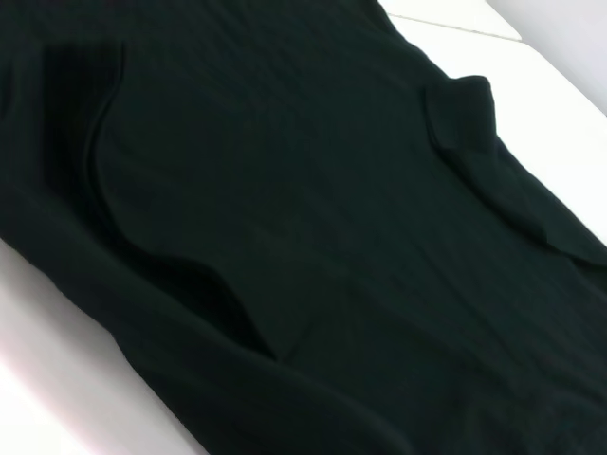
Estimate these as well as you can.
The 3D distance between the shirt @ x=332, y=238 and point x=144, y=424 comes to 144 mm.
The 3D distance between point x=397, y=177 and point x=484, y=386 comes to 151 mm.
The 3D distance between point x=311, y=431 and point x=441, y=323 comes to 117 mm.
The 3D distance between point x=518, y=92 and point x=560, y=141 comes to 83 mm.
Of point x=397, y=177 and the shirt @ x=332, y=238, the one farther from the camera is point x=397, y=177.
The estimated depth of point x=560, y=141 from the camera is 632 mm.
Measured from the camera, point x=484, y=386 is 287 mm away.
The distance from the camera to point x=311, y=431 is 214 mm.
